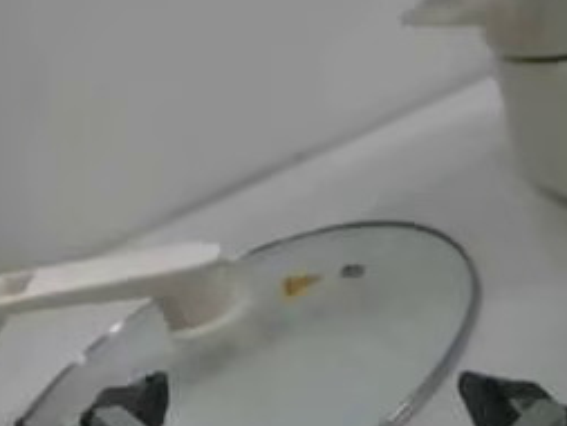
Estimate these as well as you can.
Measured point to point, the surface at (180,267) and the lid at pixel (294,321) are 8 cm apart.
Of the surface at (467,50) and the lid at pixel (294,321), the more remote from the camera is the surface at (467,50).
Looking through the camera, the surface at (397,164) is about 62 cm away.
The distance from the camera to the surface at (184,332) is 41 cm.
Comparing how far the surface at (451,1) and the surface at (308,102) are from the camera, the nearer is the surface at (451,1).
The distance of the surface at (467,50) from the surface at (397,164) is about 20 cm.
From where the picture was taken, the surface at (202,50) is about 73 cm away.
